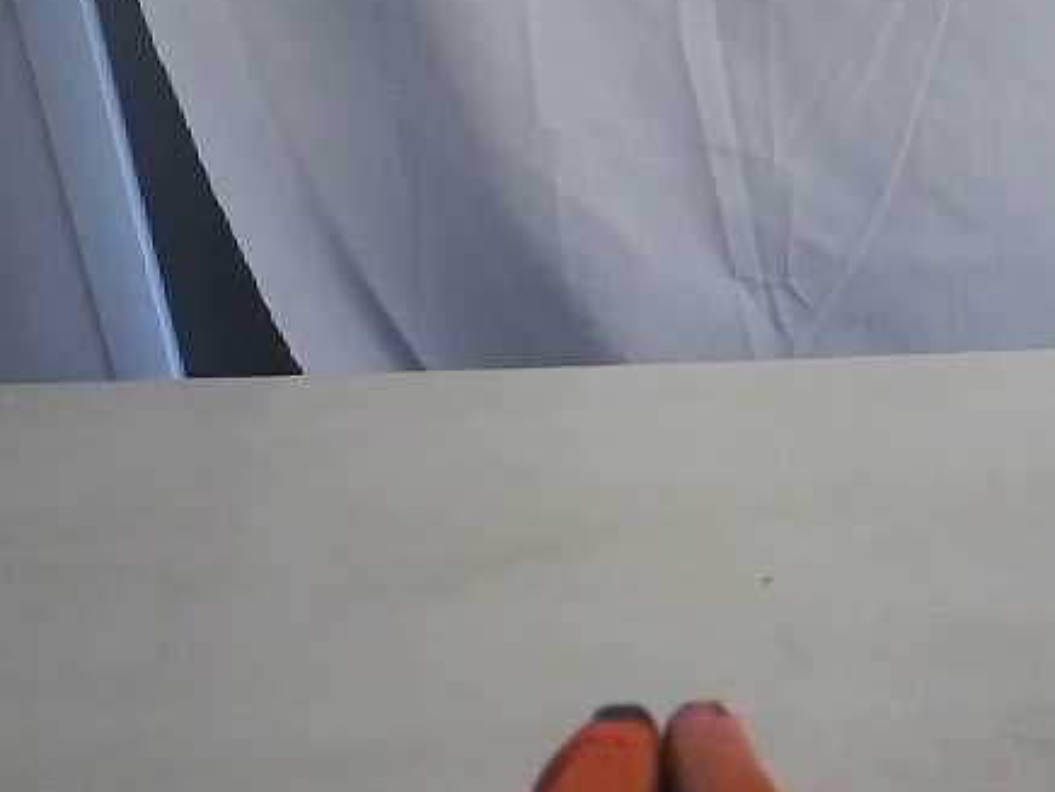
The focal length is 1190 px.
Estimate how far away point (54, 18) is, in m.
0.693
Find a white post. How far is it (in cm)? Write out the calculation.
Position in the image: (102, 163)
Edges: (55, 169), (128, 150)
Size in the image = √((128 − 55)² + (169 − 150)²) = 75 px
Real size ≈ 4.5 cm
Distance from the camera = focal length × real size / size in the image = 1190 × 4.5 / 75 = 71.4 cm
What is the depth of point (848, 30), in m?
0.717
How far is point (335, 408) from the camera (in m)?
0.637
